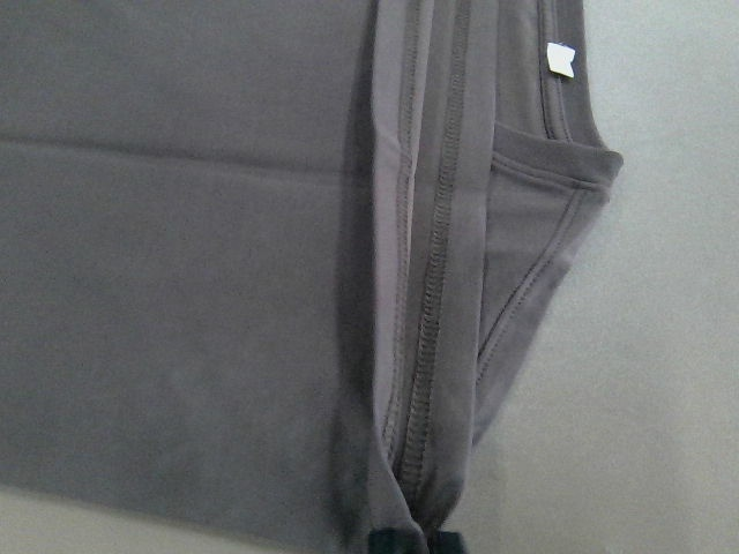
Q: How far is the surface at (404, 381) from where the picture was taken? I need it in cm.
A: I'd estimate 18.9 cm.
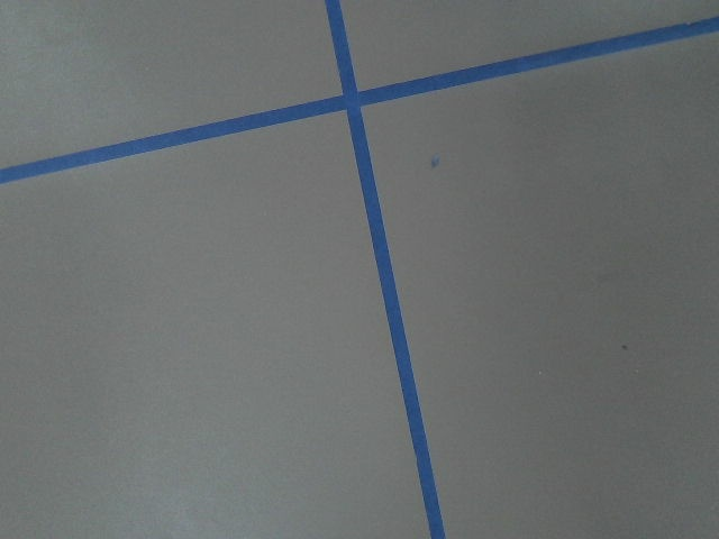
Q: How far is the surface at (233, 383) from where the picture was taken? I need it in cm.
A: I'd estimate 37.7 cm.
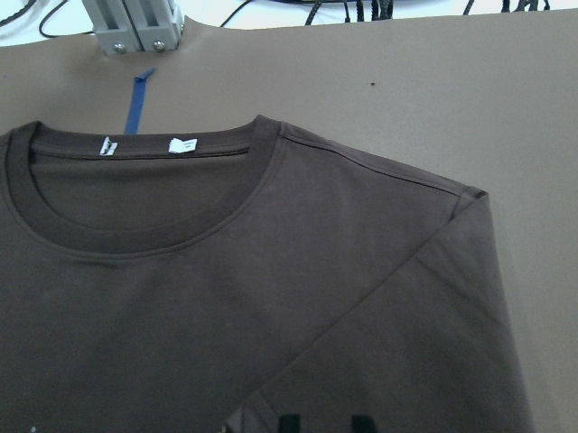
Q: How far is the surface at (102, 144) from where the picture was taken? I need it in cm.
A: I'd estimate 30.7 cm.
